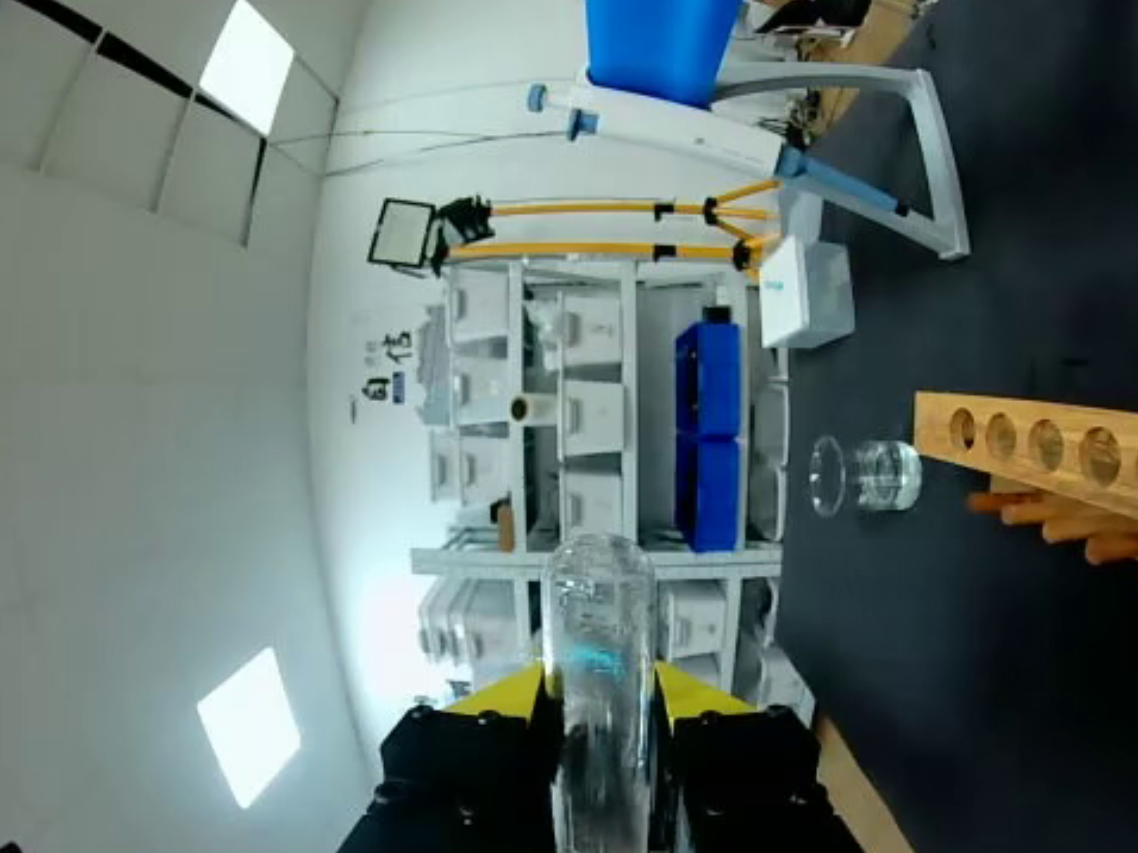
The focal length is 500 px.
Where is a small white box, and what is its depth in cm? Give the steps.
Pixel: (691, 601)
Edge pixels: (693, 582), (693, 654)
Span in the image = 654 − 582 = 72 px
Physical span ≈ 29.6 cm
Distance = focal length × physical span / span in the image = 500 × 29.6 / 72 = 205.6 cm
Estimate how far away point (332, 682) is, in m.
2.511
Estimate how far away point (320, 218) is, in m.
2.182
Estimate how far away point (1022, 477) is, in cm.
15.7
